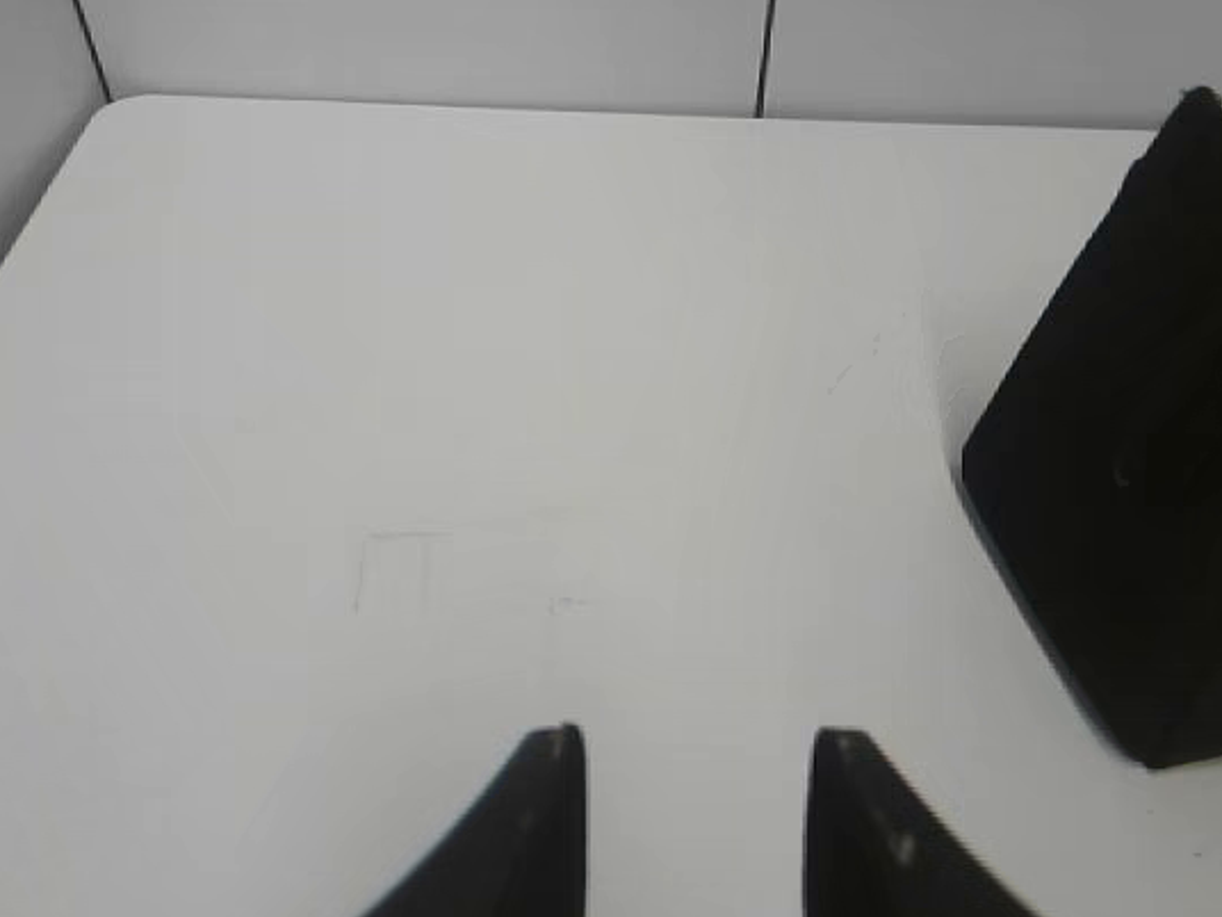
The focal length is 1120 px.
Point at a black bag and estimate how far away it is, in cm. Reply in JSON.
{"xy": [1182, 461], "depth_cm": 37.7}
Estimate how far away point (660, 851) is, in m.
0.366
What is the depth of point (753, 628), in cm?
43.0
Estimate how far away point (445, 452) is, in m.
0.488
